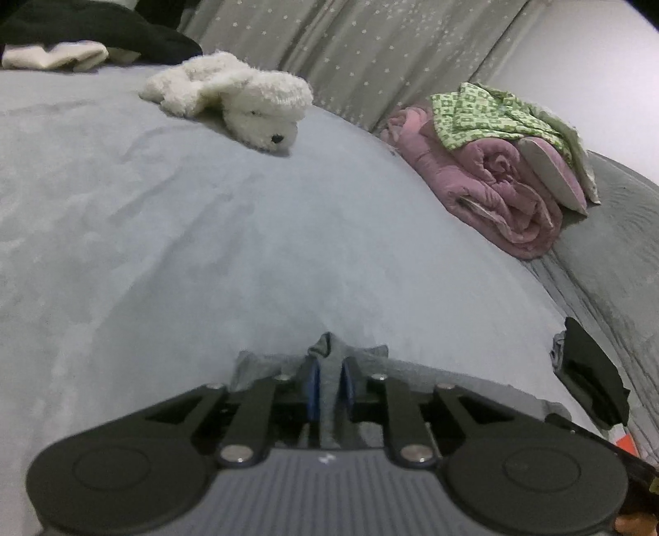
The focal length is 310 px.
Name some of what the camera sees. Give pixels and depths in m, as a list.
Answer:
- pale grey bed sheet (206,248): 0.190 m
- grey garment (258,366): 0.143 m

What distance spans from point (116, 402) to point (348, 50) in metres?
2.36

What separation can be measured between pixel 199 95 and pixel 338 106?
77.96 inches

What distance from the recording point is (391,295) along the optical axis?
27.4 centimetres

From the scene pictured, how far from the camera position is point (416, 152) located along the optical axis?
1034mm

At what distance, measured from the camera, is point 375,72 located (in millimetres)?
1801

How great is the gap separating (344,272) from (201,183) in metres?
0.15

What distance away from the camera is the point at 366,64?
176.1 cm

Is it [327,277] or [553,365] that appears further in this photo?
[553,365]

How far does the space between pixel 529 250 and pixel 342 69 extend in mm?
1773

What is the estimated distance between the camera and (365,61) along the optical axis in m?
1.74

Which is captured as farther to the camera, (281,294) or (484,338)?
(484,338)

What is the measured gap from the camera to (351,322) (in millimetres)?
215

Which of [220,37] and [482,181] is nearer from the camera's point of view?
[482,181]

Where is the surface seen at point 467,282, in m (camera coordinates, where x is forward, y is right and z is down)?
(0.428, 0.211, -0.012)

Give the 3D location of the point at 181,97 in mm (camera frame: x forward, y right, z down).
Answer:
(319, -192, -256)

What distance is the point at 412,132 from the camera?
3.855 feet

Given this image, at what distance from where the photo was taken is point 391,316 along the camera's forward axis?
24.8cm
